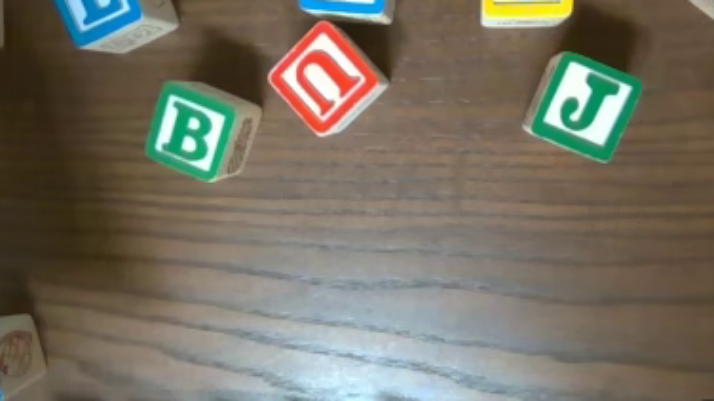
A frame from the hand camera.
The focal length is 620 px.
[request] So how far away from us is pixel (380, 16) in this picture? Round it.
[reply] 22 cm.
[request] What's the range from the camera to pixel (185, 152)? Round it.
[reply] 24 cm.
[request] Depth reading at pixel (699, 23)? Round it.
[reply] 23 cm.
[request] So is pixel (545, 40) further from the camera than 10 cm, would you say? (Y/N)
[reply] Y.
[request] How far into the scene is pixel (190, 130), counting from the camera? Round it.
[reply] 24 cm.
